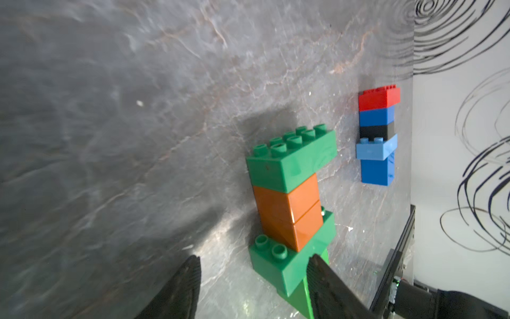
From one end to the other, the green brick at (282, 164) is roughly 6.9 cm.
